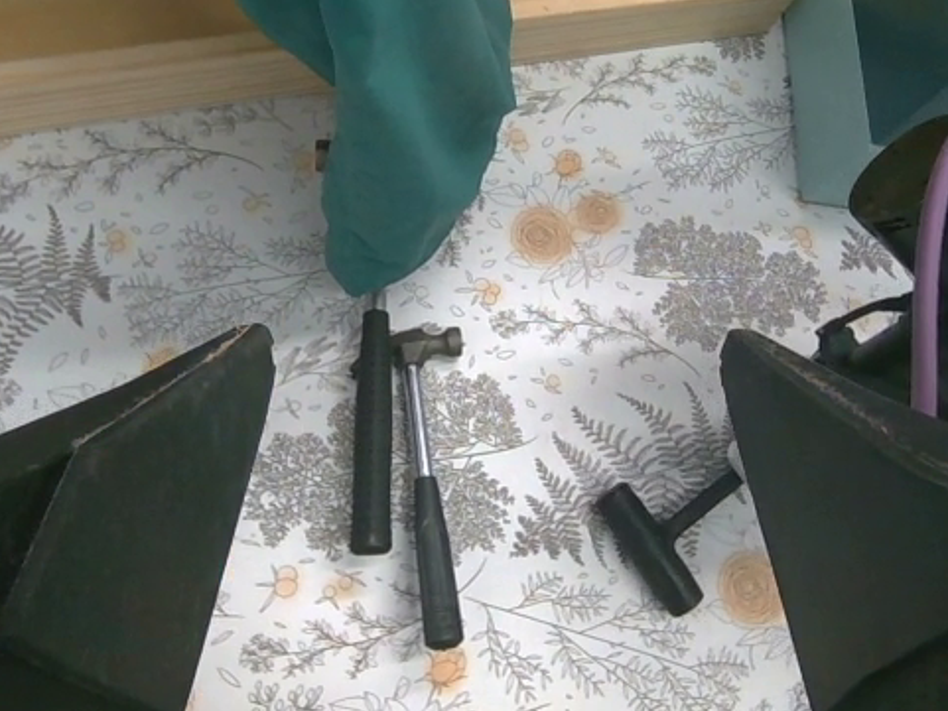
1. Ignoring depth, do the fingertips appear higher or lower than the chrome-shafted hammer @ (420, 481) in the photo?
Higher
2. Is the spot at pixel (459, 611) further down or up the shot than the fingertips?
Down
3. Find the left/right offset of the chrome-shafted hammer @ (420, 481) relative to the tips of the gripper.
Left 4.1 cm
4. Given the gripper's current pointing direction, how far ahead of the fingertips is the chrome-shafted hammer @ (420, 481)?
About 8.1 cm
